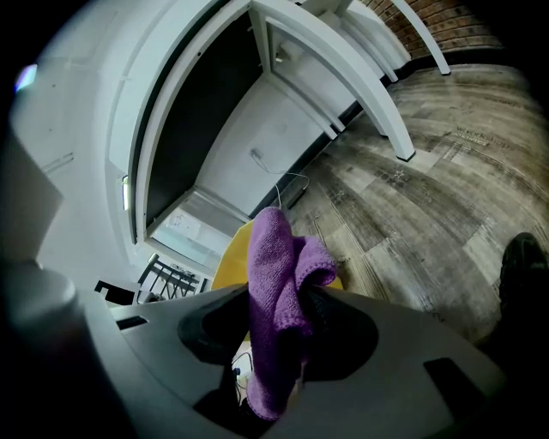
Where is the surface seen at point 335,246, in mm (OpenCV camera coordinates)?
(196, 85, 413)

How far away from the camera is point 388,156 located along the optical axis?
0.39 meters

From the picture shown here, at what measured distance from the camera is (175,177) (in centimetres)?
63.5

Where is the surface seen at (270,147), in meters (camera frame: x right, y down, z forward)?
(-0.058, -0.597, 0.953)

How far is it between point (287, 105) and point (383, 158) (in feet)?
2.57

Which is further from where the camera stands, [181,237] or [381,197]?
[181,237]

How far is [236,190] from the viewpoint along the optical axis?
1170 mm

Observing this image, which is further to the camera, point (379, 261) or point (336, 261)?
point (336, 261)

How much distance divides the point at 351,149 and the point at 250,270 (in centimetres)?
82.9

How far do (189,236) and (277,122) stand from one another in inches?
49.14

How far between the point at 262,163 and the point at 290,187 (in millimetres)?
314

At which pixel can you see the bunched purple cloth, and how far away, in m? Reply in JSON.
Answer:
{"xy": [273, 275], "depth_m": 0.086}

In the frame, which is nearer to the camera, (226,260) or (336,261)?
(226,260)

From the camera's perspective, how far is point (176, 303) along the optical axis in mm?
49

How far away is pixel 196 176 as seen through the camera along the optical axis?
38.88 inches

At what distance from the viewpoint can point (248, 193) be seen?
3.914ft

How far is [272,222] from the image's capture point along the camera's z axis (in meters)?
0.11

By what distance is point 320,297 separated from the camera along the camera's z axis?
7.3cm
